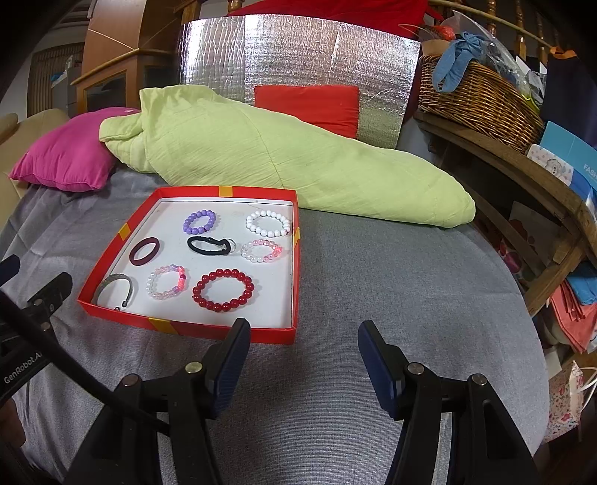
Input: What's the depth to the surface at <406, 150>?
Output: 88.7 centimeters
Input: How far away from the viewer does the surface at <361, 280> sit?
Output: 28.6 centimeters
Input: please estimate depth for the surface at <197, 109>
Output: 34.6 centimeters
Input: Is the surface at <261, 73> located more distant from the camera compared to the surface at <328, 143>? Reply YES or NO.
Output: YES
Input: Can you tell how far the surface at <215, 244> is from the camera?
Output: 29.3 centimeters
